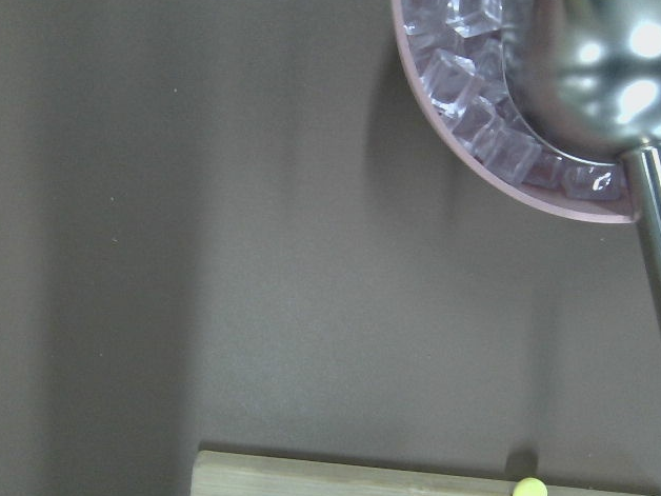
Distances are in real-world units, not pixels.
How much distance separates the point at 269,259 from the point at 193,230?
5.0 centimetres

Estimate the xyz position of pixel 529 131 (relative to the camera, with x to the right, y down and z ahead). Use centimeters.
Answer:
(9.1, -5.4, 22.3)

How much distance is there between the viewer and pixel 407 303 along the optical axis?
313 mm

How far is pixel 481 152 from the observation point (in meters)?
0.226

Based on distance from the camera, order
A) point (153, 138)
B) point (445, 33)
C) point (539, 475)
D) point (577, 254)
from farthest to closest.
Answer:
point (539, 475) → point (577, 254) → point (153, 138) → point (445, 33)

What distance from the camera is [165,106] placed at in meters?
0.287

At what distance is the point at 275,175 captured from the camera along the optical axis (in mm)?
296

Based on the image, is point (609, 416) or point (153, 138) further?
point (609, 416)

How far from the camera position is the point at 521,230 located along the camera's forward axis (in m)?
0.307

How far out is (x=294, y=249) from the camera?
30.4 centimetres

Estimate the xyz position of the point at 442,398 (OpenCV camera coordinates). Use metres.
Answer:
(0.075, 0.100, 0.325)

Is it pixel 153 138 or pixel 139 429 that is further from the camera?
pixel 139 429

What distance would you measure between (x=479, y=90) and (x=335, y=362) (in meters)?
0.186

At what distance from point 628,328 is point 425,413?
5.72 inches

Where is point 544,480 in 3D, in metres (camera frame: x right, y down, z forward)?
(0.148, 0.161, 0.337)

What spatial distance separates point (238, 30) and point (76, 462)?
0.970 feet

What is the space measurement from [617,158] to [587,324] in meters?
0.152

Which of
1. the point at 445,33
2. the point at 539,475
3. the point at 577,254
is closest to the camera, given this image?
the point at 445,33

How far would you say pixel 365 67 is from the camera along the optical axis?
28.7 centimetres

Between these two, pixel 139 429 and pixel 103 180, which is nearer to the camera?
pixel 103 180

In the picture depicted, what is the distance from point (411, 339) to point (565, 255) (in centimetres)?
11.2

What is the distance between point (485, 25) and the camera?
22.7cm

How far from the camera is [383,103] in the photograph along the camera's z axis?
0.956 feet
